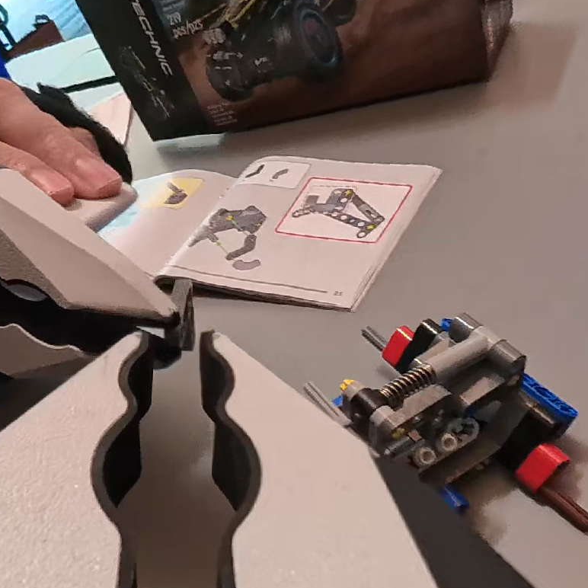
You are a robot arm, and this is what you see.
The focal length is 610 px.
From where the picture was taken, the point at (172, 241) is about 38.9 centimetres away.
The camera sees the point at (525, 189) at a depth of 31.6 centimetres.
The depth gap between the point at (72, 208) and the farther point at (204, 320) is 14.6 centimetres.
